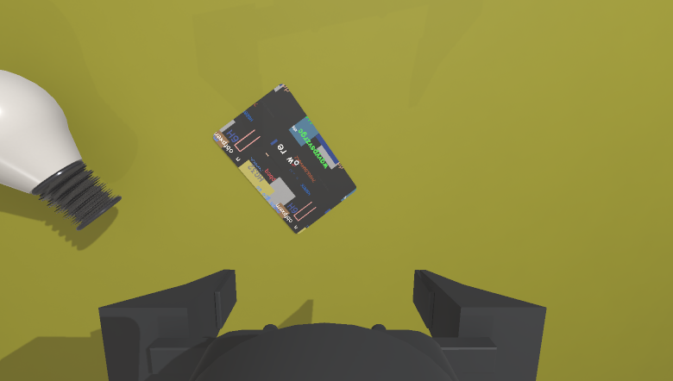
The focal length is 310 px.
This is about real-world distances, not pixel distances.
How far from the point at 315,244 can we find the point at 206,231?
0.074 metres

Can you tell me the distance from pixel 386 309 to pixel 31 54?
0.276m

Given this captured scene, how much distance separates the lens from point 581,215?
28.6 centimetres

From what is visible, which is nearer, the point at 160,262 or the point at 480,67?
the point at 160,262

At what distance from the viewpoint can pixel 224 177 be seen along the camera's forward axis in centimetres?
19.3

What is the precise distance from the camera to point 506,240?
0.891 ft

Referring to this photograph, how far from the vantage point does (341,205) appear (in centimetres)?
22.0

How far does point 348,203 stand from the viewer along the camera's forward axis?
0.221m

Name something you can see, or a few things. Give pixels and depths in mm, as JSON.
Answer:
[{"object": "card", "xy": [286, 159], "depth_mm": 200}, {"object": "bulb", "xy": [27, 144], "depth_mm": 130}]

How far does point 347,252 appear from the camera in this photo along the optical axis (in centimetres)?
23.3

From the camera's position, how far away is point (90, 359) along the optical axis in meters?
0.204

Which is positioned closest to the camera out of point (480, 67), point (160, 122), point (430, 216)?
point (160, 122)

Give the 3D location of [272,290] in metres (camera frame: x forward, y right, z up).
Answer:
(0.225, -0.047, -0.074)

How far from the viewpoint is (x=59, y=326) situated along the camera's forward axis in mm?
192

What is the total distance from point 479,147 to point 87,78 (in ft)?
0.823

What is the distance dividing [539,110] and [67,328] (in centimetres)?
36.3

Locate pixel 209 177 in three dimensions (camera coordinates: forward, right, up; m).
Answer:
(0.191, -0.079, 0.008)

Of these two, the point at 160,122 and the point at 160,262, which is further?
the point at 160,262
